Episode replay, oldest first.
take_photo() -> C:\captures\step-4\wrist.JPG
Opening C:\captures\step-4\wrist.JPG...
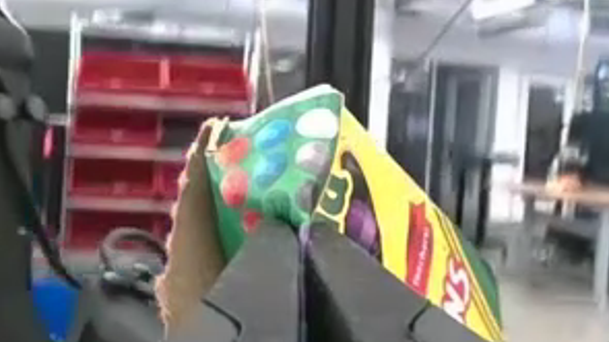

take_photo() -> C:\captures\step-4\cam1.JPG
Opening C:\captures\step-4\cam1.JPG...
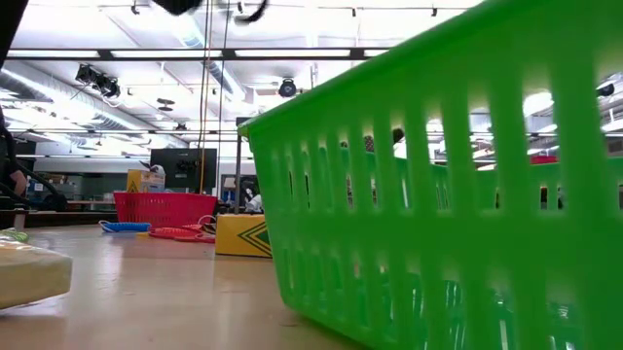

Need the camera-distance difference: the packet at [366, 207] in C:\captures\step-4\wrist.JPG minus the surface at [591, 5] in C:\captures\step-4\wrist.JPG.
-4.72 metres
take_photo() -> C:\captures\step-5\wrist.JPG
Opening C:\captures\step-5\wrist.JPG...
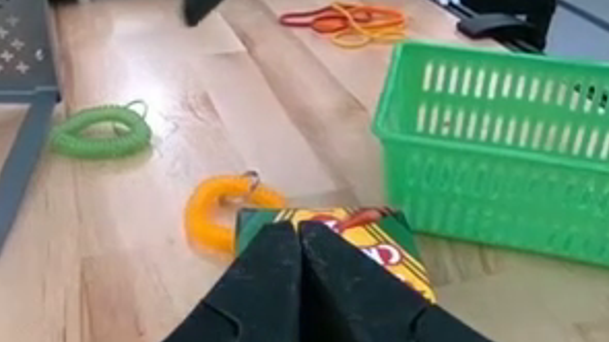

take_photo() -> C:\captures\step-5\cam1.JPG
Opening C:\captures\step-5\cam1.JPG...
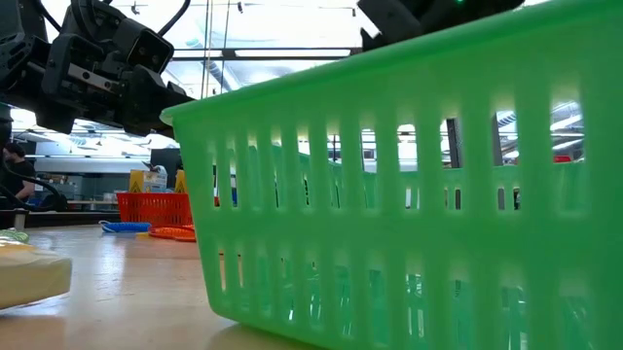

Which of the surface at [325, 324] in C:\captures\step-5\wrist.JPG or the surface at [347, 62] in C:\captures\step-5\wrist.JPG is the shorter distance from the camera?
the surface at [325, 324] in C:\captures\step-5\wrist.JPG
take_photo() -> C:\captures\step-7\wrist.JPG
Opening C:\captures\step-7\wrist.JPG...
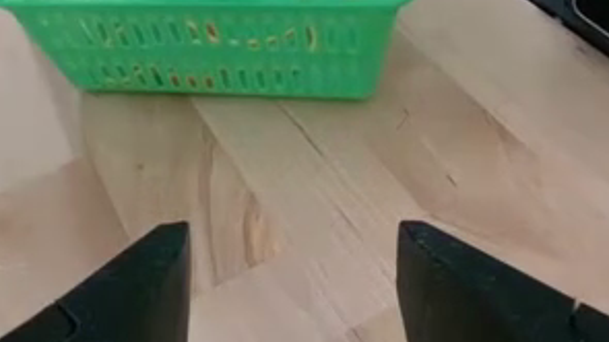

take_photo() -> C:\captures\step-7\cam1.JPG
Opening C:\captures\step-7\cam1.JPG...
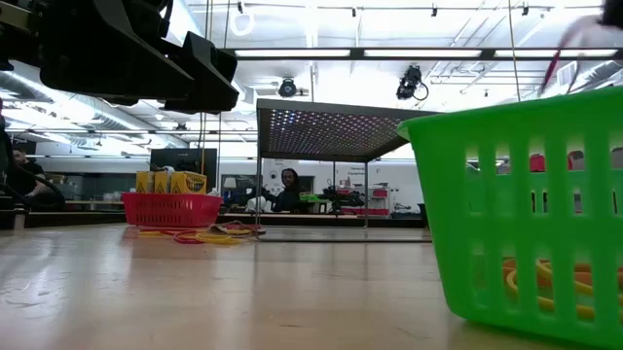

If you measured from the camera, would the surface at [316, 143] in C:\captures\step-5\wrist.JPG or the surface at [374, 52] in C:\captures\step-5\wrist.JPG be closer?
the surface at [316, 143] in C:\captures\step-5\wrist.JPG
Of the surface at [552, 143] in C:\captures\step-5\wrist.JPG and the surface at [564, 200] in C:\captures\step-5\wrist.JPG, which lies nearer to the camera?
the surface at [564, 200] in C:\captures\step-5\wrist.JPG
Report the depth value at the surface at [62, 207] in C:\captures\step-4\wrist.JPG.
4.10 metres
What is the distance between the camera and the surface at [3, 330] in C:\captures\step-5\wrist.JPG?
0.26 metres
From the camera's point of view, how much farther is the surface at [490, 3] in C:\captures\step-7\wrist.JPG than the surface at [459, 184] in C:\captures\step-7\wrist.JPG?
0.06 metres
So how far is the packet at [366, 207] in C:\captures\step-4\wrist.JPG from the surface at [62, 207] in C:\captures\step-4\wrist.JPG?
4.28 metres
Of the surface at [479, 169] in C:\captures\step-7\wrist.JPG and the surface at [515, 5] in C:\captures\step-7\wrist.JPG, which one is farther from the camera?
the surface at [515, 5] in C:\captures\step-7\wrist.JPG
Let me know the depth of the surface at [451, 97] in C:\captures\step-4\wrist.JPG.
4.90 metres
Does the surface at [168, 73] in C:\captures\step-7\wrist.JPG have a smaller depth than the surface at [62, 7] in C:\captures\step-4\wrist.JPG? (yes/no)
yes
